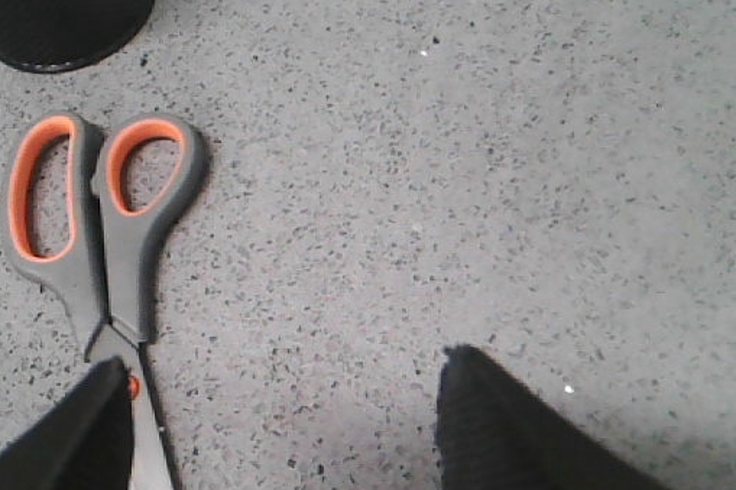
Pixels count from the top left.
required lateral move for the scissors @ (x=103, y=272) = left
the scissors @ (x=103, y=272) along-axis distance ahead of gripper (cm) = 13
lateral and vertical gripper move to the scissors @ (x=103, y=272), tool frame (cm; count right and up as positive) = -7, -4
